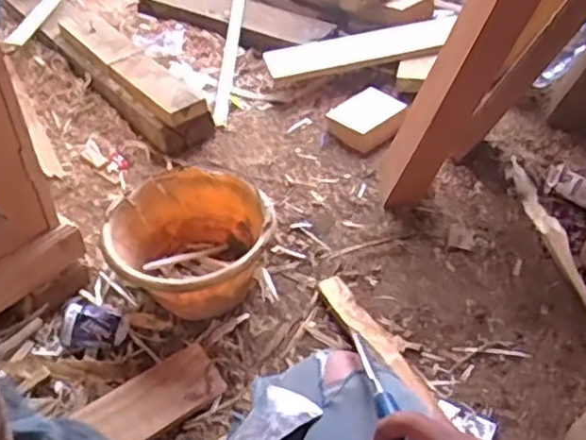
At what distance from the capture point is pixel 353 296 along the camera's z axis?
108.3 cm

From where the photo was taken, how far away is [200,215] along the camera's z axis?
1139mm

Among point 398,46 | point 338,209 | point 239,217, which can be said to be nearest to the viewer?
point 239,217

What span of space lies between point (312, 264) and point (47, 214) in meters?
0.43

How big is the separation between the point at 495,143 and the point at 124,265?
741 millimetres

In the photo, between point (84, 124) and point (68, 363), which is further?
point (84, 124)

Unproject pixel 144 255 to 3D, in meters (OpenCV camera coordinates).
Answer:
(-0.239, 0.057, 1.104)

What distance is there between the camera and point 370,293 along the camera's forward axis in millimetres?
1099

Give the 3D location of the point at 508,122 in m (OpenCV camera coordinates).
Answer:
(0.424, -0.192, 1.334)

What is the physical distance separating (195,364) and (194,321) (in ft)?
0.34

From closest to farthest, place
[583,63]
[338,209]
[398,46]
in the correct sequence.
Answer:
[338,209] < [583,63] < [398,46]

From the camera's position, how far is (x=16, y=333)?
3.426 ft

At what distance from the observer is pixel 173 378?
3.226 feet

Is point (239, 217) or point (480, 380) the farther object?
point (239, 217)

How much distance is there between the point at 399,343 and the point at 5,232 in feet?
2.00

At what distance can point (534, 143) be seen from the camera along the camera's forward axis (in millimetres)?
1306

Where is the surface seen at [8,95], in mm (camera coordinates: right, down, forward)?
(-385, -168, 930)

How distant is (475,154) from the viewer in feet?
4.19

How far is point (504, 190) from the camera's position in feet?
3.99

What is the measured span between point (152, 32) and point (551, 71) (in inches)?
37.14

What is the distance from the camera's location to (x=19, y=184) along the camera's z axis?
0.99 metres

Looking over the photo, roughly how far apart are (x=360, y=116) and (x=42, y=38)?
84.4 centimetres

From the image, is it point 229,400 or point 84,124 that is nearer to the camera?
point 229,400
